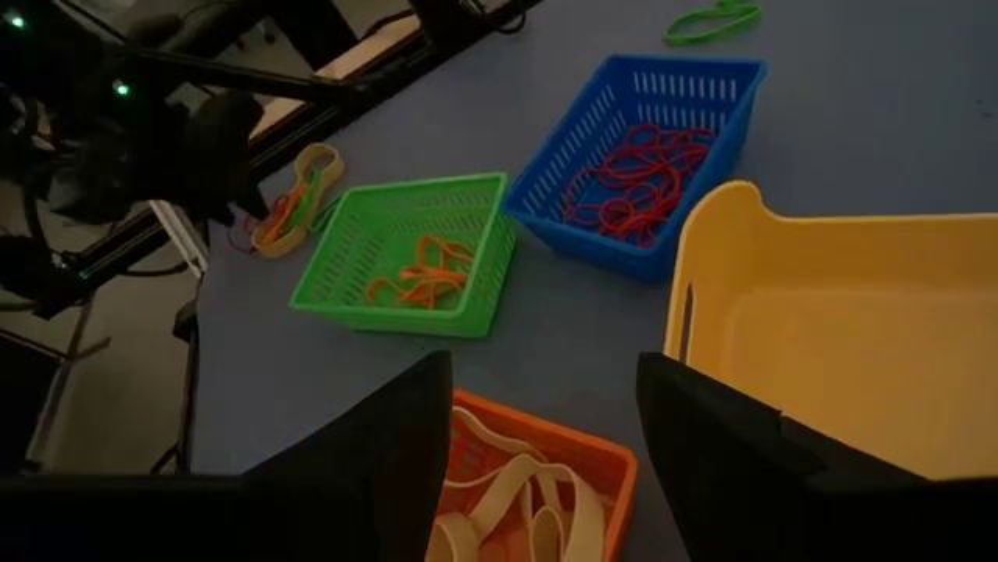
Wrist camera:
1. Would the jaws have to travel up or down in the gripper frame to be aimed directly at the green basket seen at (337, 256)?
To aim directly at the green basket seen at (337, 256), the end effector must shift, in its own frame, down.
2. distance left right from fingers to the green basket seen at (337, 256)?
Measured sideways from the fingers, the position of the green basket seen at (337, 256) is 14.3cm left.
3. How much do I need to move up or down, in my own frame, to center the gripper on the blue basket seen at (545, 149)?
The gripper's vertical error to the blue basket seen at (545, 149), expressed in its own frame, is 2.0cm up.
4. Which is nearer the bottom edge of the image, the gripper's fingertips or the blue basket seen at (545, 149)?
The gripper's fingertips are closer to the bottom edge than the blue basket seen at (545, 149).
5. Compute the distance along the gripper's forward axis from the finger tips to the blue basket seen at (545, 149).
The blue basket seen at (545, 149) lies ahead of the gripper tips, along the gripper axis, by 25.8cm.
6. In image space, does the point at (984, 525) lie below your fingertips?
Yes.
